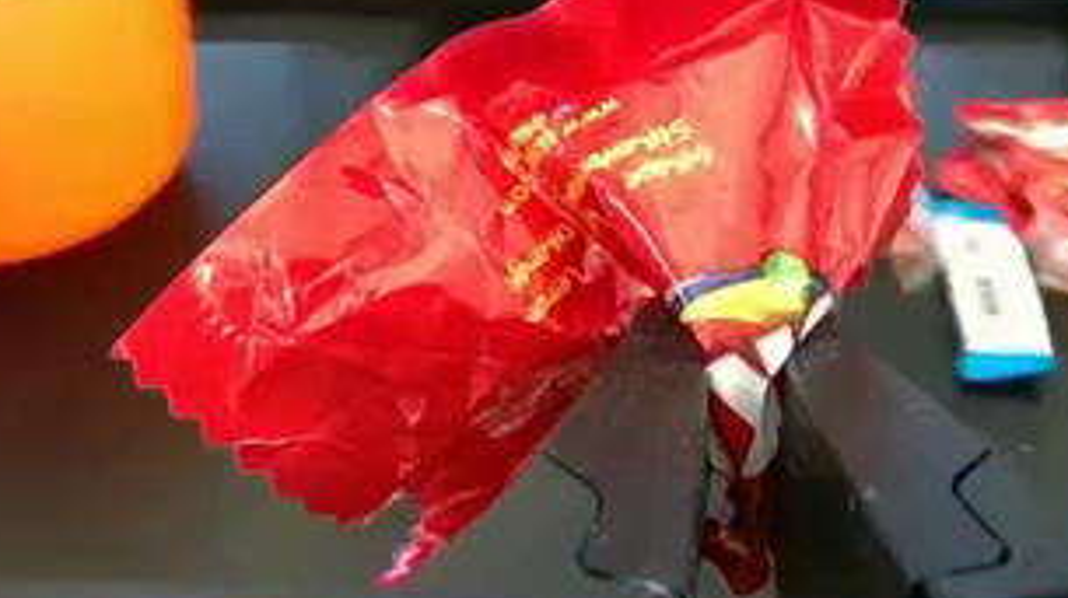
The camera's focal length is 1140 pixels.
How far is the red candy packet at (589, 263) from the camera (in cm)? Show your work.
Real span ≈ 6.9 cm
Edge pixels: (238, 452), (908, 93)
Span in pixels = sqrt((908 - 238)^2 + (452 - 93)^2) = 760 px
Distance from the camera = focal length * real span / span in pixels = 1140 * 6.9 / 760 = 10.3 cm
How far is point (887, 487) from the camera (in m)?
0.069
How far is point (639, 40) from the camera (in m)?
0.107
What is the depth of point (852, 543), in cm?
6.7
